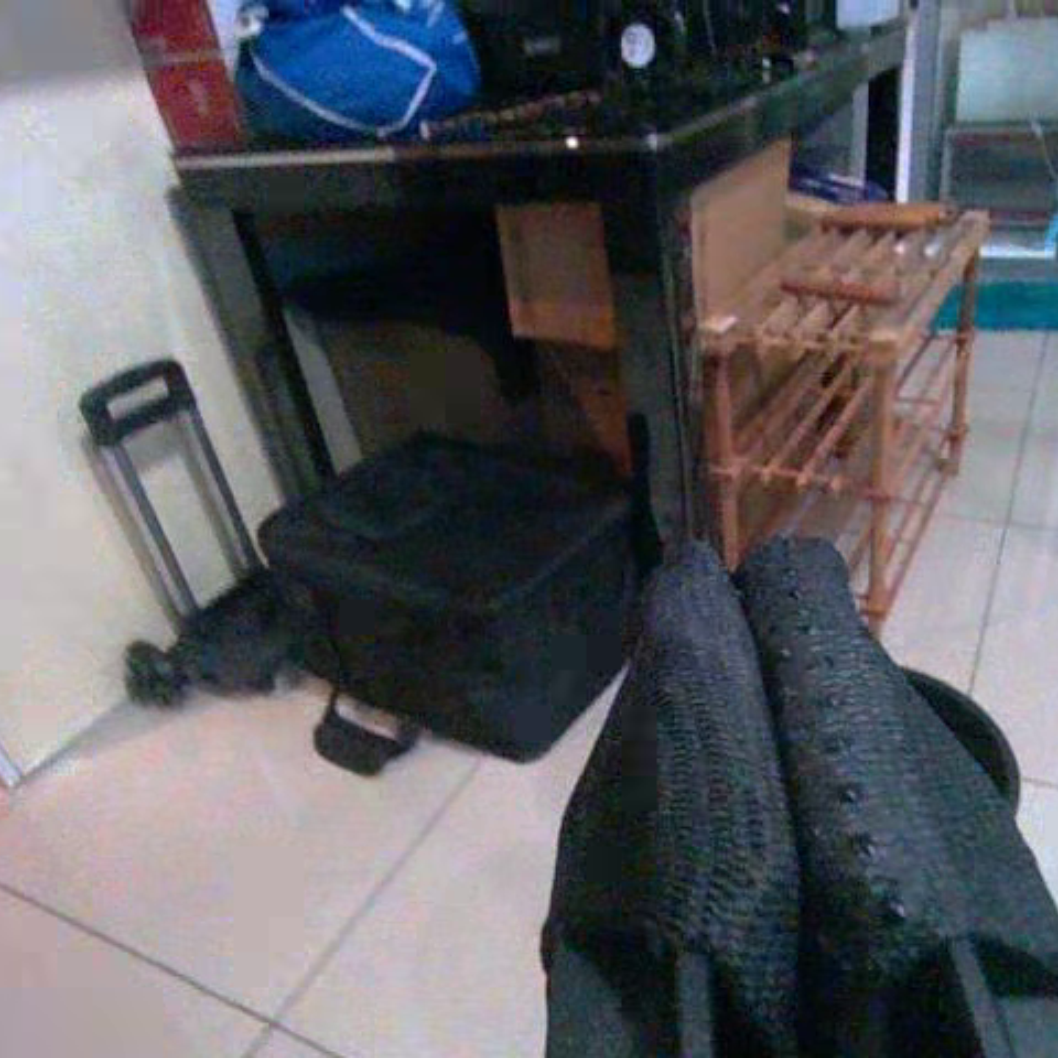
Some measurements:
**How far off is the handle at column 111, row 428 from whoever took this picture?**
109.1 centimeters

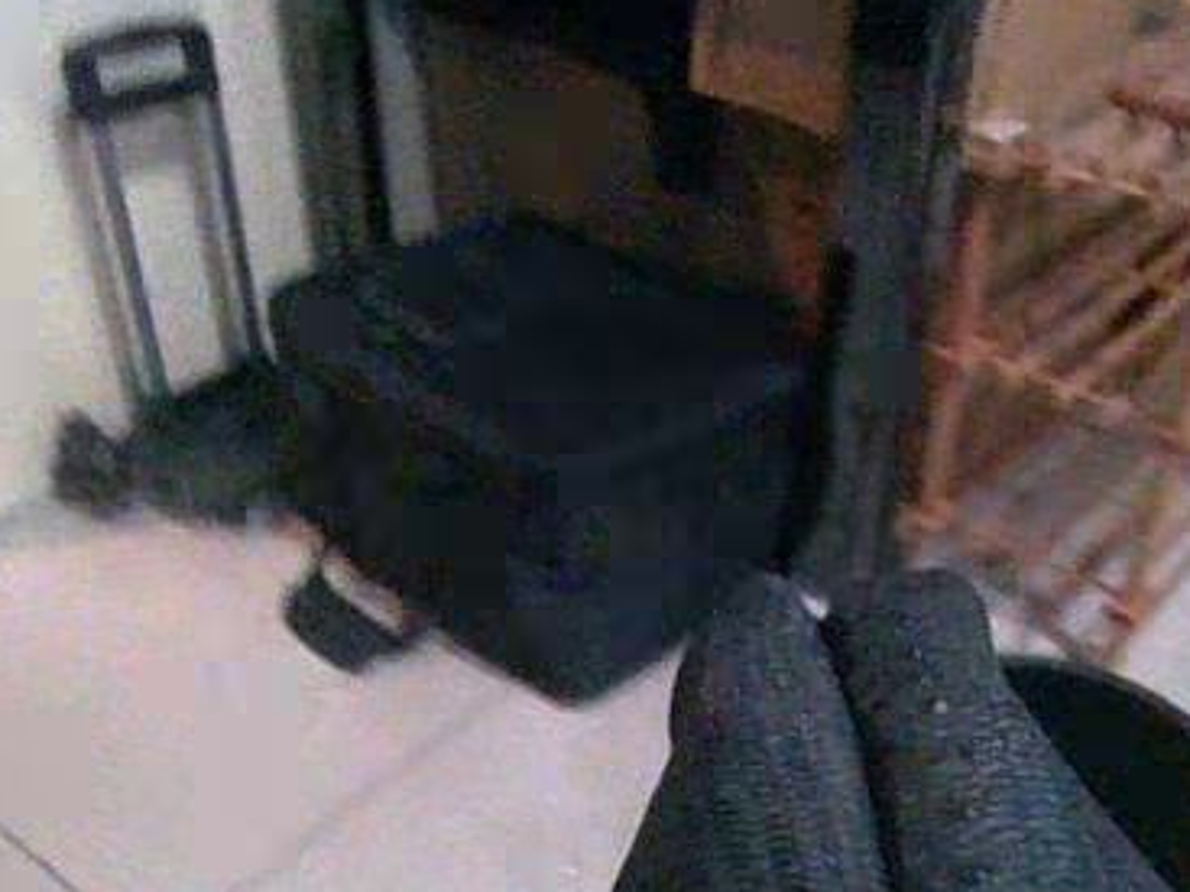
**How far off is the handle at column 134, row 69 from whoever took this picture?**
115.3 centimeters

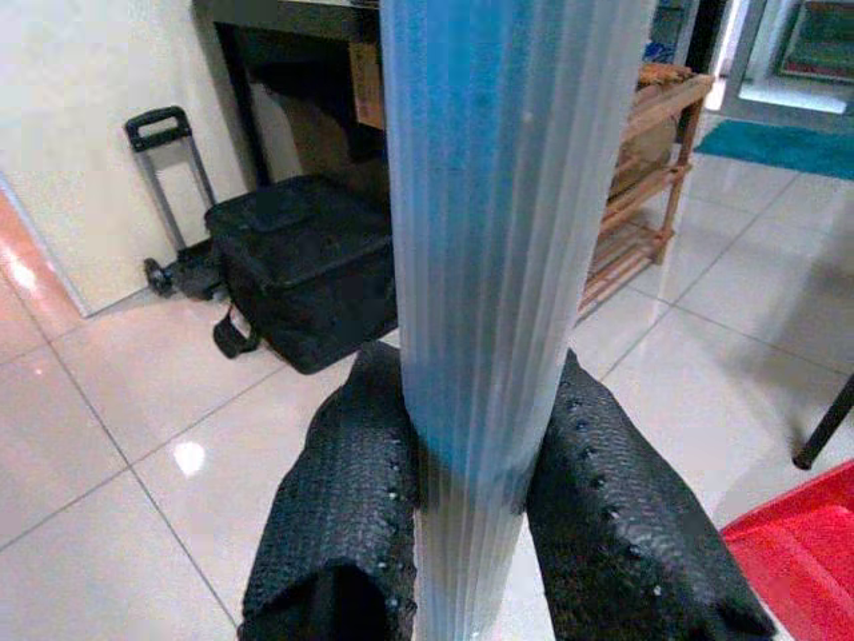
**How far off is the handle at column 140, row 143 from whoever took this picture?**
120.2 centimeters

